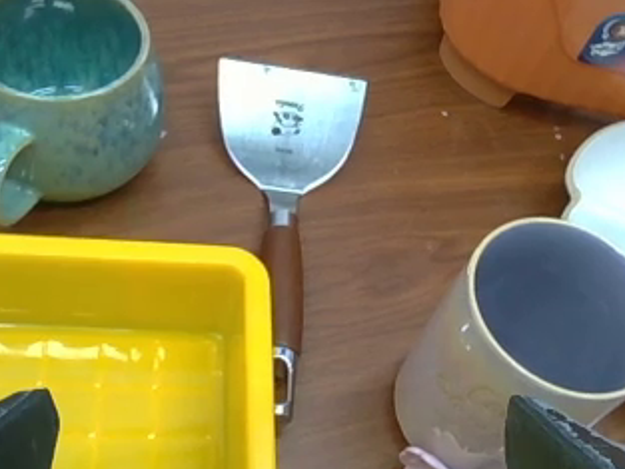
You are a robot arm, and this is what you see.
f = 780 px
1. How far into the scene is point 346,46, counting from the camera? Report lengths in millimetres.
555 mm
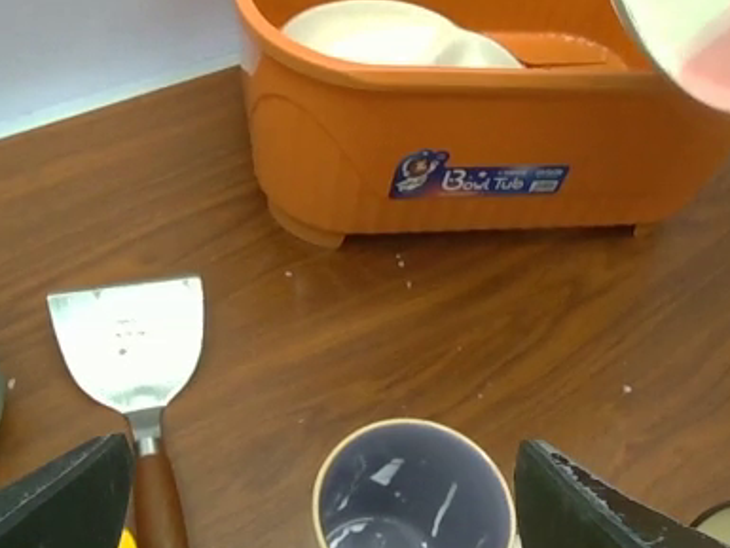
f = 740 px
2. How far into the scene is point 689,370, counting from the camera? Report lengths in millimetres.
515 mm
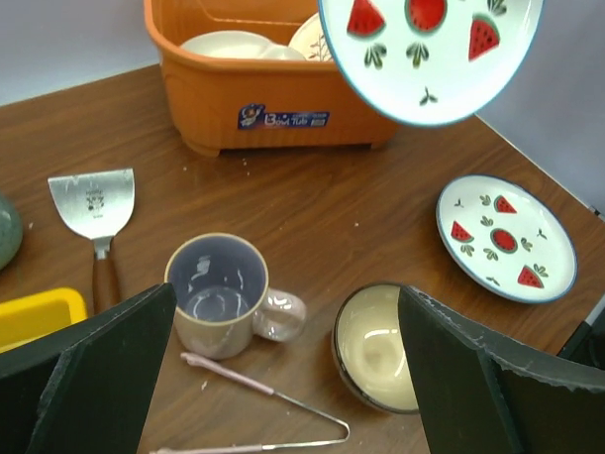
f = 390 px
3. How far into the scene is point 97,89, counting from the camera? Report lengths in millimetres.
575 mm
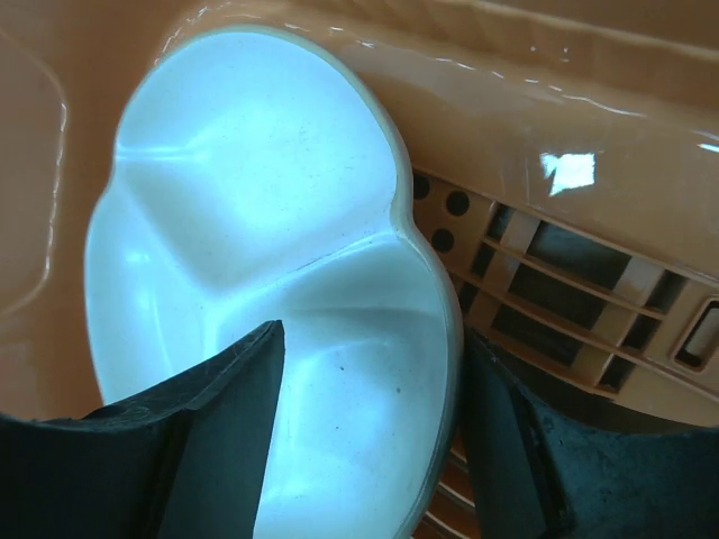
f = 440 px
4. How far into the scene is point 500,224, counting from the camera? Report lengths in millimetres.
162 mm
